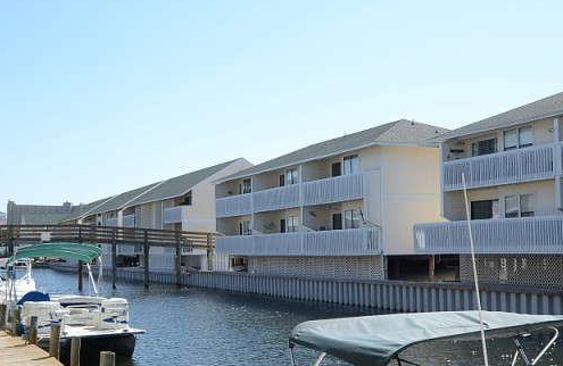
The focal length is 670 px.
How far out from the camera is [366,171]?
3808 cm

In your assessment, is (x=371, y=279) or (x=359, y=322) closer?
(x=359, y=322)

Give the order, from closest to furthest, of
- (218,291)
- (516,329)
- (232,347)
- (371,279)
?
(516,329) → (232,347) → (371,279) → (218,291)

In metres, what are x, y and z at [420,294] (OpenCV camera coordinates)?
(6.67, 5.39, 31.88)

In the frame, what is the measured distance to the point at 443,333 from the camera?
7102mm

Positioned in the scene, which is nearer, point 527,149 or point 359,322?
point 359,322

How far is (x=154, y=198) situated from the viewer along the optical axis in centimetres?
7239

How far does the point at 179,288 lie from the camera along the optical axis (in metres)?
56.8

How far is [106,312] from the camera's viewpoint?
22.1 m

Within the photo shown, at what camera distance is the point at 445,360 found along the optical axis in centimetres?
2036

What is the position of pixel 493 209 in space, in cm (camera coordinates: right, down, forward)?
(1040, 132, 3266)

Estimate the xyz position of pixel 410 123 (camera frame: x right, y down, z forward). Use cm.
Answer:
(792, -366, 4136)

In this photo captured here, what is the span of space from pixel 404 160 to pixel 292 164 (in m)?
9.34

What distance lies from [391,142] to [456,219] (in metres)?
5.88

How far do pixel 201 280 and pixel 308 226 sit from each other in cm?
1605

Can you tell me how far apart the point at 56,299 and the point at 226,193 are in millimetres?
36071

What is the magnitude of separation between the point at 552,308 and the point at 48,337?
18.2 meters

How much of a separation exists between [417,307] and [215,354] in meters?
12.6

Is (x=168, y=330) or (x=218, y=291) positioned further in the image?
(x=218, y=291)

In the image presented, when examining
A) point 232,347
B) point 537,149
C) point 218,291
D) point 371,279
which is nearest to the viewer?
point 232,347

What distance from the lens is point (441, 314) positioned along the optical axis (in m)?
8.21

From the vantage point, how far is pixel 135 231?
2423 inches

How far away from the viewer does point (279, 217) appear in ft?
163
